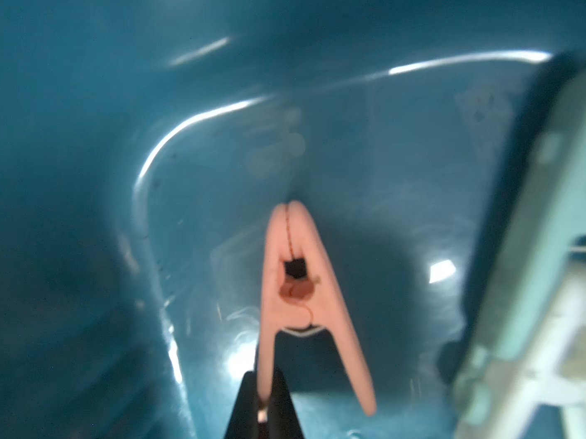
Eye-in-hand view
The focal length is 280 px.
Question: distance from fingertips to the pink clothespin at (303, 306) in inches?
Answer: The pink clothespin at (303, 306) is 1.4 inches away.

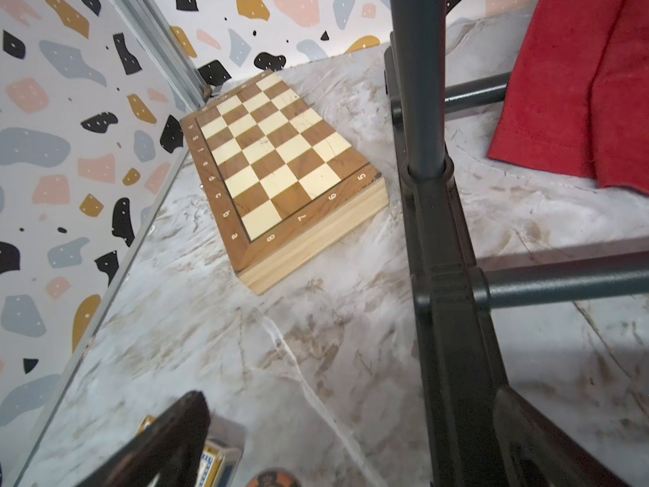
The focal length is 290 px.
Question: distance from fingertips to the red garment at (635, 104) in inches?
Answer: The red garment at (635, 104) is 10.0 inches away.

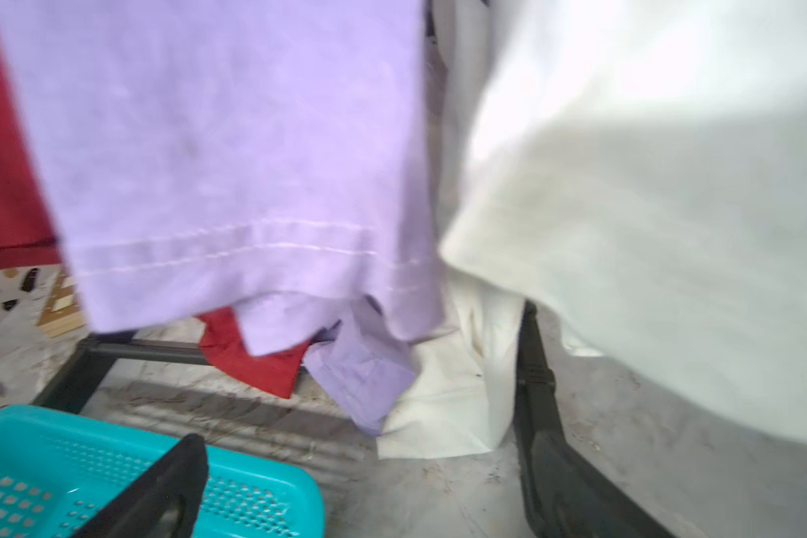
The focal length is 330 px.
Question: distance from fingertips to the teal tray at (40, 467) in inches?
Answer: The teal tray at (40, 467) is 16.9 inches away.

